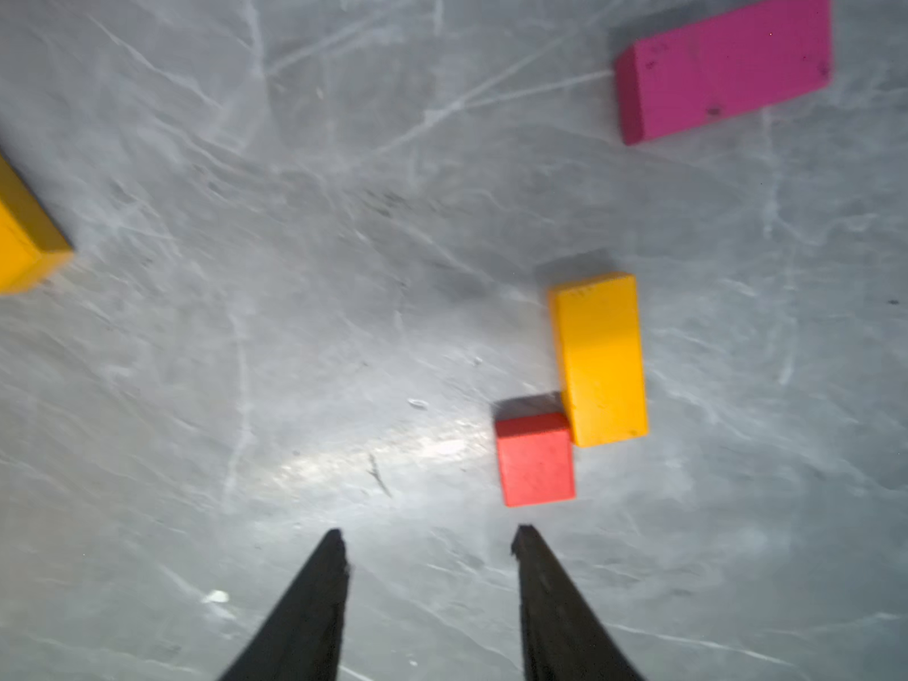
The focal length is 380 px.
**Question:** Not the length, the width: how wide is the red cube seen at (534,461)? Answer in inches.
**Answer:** about 1.2 inches

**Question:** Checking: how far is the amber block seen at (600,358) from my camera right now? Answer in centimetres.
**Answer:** about 14.5 centimetres

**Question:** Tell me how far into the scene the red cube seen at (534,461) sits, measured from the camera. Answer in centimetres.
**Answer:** about 15.6 centimetres

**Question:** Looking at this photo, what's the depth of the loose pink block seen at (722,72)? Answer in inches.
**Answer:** about 4.9 inches

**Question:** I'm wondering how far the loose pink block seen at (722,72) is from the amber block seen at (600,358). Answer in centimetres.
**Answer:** about 9.6 centimetres

